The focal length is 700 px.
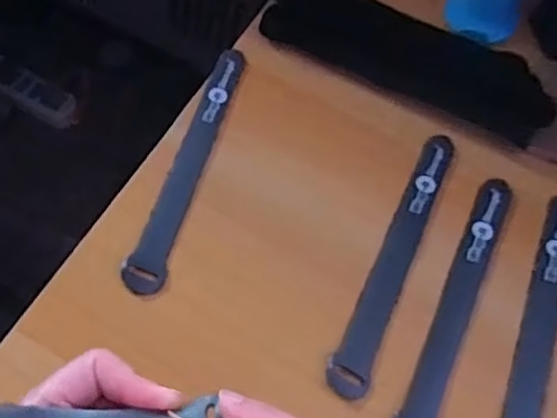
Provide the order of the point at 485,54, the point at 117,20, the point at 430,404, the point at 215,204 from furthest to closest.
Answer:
1. the point at 117,20
2. the point at 485,54
3. the point at 215,204
4. the point at 430,404

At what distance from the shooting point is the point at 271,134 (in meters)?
0.50

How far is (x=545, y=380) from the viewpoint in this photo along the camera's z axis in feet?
1.44

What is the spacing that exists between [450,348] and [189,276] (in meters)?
0.16

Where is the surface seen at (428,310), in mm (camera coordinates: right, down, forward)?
(89, 63, 446)

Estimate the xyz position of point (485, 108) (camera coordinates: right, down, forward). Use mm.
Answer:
(144, -72, 529)

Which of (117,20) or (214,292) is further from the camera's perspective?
(117,20)

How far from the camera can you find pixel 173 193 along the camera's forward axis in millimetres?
452

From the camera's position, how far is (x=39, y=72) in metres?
1.09

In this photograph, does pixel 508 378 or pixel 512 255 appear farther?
pixel 512 255

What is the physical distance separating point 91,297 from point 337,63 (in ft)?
0.88

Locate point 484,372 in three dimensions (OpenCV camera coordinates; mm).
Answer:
(118, 96, 432)

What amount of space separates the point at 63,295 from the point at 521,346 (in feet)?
0.91

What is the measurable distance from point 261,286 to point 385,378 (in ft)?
0.29

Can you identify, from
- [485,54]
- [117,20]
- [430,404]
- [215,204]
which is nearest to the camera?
[430,404]

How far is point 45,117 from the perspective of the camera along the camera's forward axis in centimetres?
102.0

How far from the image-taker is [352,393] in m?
0.41

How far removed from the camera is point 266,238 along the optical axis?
1.495 ft

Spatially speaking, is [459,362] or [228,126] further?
[228,126]

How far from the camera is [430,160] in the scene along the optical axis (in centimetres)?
50.7

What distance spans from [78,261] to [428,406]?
22.2 centimetres

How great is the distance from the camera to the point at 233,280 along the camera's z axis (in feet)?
1.42

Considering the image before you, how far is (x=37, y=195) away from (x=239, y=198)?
0.63m
